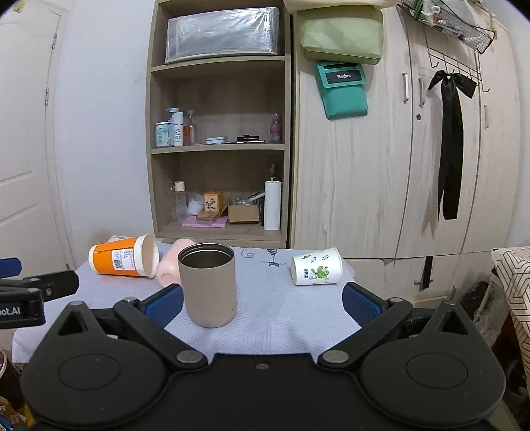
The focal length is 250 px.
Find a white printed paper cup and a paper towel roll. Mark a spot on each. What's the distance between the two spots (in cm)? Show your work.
White printed paper cup: at (313, 267), depth ≈ 41.6 cm
Paper towel roll: at (273, 187), depth ≈ 87.1 cm
Difference in the image plane ≈ 21.8 cm
Depth difference = 87.1 − 41.6 = 45.5 cm
Distance = √(difference in the image plane² + depth difference²) = √(21.8² + 45.5²) = 50.5 cm
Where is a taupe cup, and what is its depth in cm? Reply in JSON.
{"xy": [208, 306], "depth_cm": 31.0}
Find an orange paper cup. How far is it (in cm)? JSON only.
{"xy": [131, 256], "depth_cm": 39.9}
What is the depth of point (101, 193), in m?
1.19
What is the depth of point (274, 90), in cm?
92.6
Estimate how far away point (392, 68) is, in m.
0.58
